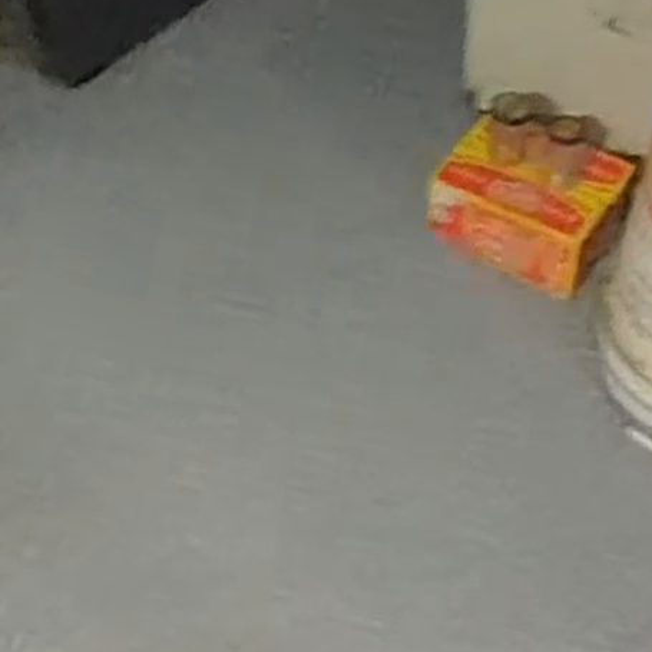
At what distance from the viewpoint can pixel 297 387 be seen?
5.430 ft

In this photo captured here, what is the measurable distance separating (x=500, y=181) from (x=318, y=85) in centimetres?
46.4

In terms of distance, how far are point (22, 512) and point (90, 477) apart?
0.329 ft

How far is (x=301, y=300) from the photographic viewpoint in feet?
5.608

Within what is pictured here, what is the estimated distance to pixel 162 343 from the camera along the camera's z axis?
1.713 metres

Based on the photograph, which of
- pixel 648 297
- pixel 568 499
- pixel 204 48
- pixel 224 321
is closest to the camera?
pixel 648 297

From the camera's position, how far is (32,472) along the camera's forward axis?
1631mm

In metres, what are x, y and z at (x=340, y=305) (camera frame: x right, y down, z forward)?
(0.023, -0.031, 1.707)

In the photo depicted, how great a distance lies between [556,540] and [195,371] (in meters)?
0.575

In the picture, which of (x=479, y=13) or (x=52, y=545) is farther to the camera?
(x=479, y=13)

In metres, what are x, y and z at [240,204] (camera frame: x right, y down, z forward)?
(-0.132, -0.189, 1.759)

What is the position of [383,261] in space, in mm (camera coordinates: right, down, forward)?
(89, -100, 1737)

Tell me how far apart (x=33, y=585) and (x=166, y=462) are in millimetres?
237

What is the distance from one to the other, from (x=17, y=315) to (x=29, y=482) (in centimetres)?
26.8

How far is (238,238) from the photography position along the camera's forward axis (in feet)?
5.723

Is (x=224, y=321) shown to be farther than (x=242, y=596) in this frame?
Yes

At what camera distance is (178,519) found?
157.1 centimetres

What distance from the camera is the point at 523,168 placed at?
1.696m

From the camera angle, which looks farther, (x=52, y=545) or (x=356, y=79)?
(x=356, y=79)

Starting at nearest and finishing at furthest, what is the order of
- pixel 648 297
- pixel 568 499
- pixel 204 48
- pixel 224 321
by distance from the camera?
pixel 648 297
pixel 568 499
pixel 224 321
pixel 204 48

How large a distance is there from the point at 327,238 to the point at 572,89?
1.516 ft

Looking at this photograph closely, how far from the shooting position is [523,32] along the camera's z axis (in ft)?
5.688

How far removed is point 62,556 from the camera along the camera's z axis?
1.558m
